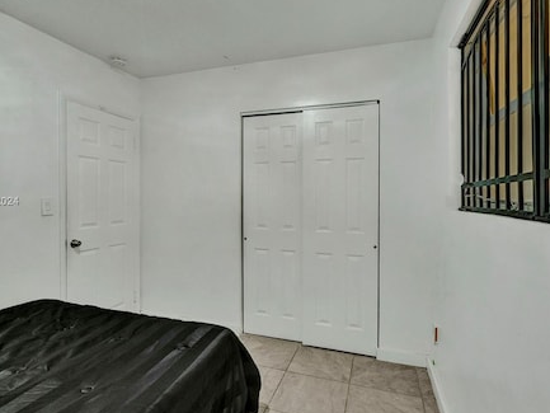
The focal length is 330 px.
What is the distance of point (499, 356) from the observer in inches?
45.9

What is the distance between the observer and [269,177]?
3.03 m

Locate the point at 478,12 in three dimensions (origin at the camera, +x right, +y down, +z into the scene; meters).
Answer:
(0.98, -0.94, 1.60)

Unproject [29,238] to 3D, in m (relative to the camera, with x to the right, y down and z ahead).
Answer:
(-1.82, 0.24, 2.35)

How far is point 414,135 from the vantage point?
263cm

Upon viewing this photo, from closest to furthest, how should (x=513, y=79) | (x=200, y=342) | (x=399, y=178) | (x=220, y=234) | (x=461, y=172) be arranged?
(x=513, y=79) < (x=200, y=342) < (x=461, y=172) < (x=399, y=178) < (x=220, y=234)

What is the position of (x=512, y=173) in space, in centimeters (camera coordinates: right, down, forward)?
(91, -13, 129)

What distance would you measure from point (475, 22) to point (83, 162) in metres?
2.97

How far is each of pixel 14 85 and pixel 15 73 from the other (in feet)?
0.31

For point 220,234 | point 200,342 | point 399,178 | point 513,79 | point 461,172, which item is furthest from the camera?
point 220,234

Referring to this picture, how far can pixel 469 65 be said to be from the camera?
1.84 meters

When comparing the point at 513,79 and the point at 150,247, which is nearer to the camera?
the point at 513,79

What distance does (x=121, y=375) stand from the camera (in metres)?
1.31

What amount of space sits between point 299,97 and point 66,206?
7.19 feet

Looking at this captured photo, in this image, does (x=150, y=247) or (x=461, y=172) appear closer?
(x=461, y=172)

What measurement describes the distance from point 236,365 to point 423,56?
2606 millimetres

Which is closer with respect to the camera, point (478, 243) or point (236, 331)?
point (478, 243)

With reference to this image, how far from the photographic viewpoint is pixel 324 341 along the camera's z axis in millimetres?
2881

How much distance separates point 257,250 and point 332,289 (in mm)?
765

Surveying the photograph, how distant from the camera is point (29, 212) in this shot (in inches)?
93.0

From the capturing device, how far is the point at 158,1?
6.77 feet

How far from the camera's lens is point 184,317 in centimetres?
330

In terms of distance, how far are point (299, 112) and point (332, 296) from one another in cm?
165
